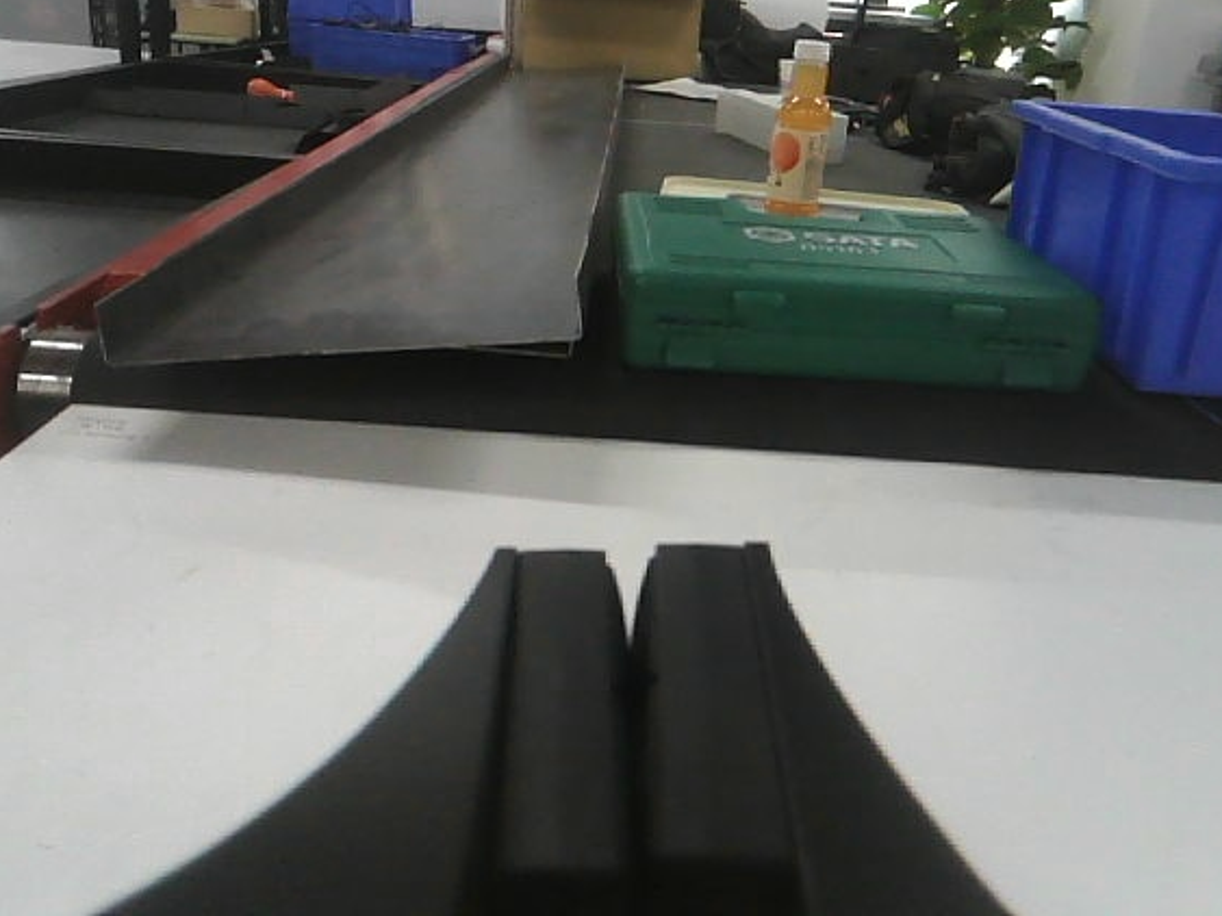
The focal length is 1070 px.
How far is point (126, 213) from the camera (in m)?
1.478
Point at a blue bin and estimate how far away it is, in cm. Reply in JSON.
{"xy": [1194, 244], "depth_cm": 74.8}
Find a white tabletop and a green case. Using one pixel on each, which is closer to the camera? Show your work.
White tabletop: at (244, 591), depth ~ 52.8 cm
Green case: at (849, 304), depth ~ 74.9 cm
Compare the depths: 52.8 < 74.9
Answer: white tabletop
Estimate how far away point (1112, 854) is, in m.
0.412
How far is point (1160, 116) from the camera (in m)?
1.024
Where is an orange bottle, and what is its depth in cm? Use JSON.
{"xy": [804, 131], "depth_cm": 118.2}
